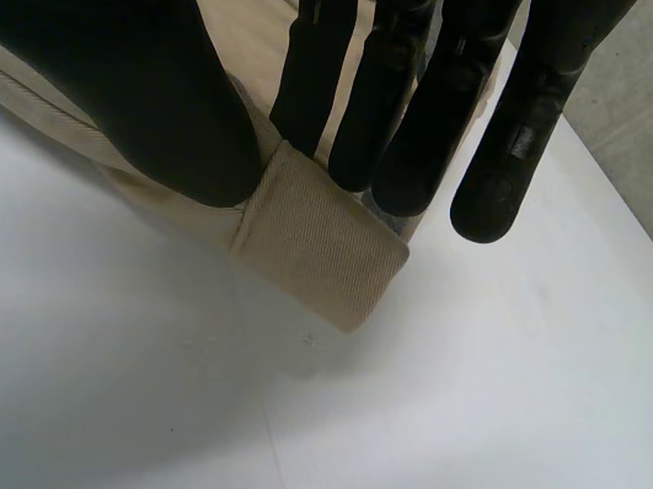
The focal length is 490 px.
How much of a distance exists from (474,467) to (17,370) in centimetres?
14.2

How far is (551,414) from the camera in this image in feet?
0.70

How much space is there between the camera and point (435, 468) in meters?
0.16

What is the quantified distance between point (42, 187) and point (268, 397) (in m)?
0.09

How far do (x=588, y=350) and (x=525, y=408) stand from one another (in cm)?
9.1

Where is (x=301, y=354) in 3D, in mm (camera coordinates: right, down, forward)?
(-8, 34, 150)

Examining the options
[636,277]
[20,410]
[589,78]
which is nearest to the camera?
[20,410]

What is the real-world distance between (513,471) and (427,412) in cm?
4.3

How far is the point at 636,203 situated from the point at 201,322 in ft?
1.88

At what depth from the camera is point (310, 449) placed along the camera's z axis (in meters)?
0.14

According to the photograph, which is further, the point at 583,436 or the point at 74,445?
the point at 583,436

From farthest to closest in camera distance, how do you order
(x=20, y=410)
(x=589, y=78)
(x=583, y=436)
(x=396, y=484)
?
(x=589, y=78)
(x=583, y=436)
(x=396, y=484)
(x=20, y=410)

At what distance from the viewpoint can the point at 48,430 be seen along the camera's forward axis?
0.349 ft

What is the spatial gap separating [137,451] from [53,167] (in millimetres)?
82

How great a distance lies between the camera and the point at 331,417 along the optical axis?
14.5 centimetres

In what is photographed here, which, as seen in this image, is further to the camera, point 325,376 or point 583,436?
point 583,436

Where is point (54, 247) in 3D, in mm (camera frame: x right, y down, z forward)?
(-71, 1, 127)

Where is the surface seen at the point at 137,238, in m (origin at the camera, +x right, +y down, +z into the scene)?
(-0.054, -0.002, 0.140)

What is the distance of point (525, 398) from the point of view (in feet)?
0.68

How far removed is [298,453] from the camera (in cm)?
13.3

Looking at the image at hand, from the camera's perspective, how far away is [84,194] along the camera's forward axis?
0.454 ft

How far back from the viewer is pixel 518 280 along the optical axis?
0.859 ft

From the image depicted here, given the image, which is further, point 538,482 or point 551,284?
point 551,284
